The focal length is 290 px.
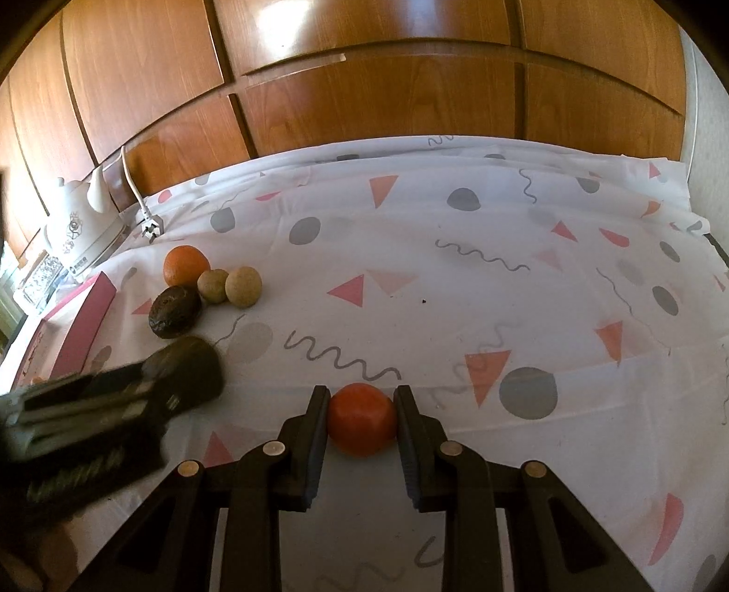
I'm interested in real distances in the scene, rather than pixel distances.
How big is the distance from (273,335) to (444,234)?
138 mm

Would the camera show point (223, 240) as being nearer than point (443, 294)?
No

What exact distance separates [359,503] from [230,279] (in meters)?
0.153

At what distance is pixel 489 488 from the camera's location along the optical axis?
2.13 inches

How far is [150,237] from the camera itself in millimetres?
312

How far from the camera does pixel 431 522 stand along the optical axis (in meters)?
0.079

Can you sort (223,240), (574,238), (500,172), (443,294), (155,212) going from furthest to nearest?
(155,212)
(223,240)
(500,172)
(574,238)
(443,294)

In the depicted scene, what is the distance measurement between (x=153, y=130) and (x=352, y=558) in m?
0.576

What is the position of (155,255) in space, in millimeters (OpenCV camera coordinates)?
(-224, -48, 246)

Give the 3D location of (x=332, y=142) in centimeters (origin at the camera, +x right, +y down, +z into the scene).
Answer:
(-4.3, -21.2, 35.3)

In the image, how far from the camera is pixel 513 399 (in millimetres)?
110

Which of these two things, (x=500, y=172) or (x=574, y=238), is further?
(x=500, y=172)

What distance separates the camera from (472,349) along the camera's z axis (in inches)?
5.24

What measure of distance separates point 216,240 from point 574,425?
1.006 ft

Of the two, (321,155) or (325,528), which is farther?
(321,155)

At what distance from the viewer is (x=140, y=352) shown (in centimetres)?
15.9

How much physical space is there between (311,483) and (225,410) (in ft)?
0.267

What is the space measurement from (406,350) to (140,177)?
1.852 feet

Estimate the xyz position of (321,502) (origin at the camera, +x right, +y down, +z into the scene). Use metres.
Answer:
(-0.017, 0.081, 0.090)

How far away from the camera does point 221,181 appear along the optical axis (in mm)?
359

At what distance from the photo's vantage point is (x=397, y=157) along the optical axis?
0.307 m

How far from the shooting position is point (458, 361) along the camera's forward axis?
0.130 metres

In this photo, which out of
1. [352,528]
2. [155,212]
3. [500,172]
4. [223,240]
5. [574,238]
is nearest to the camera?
[352,528]
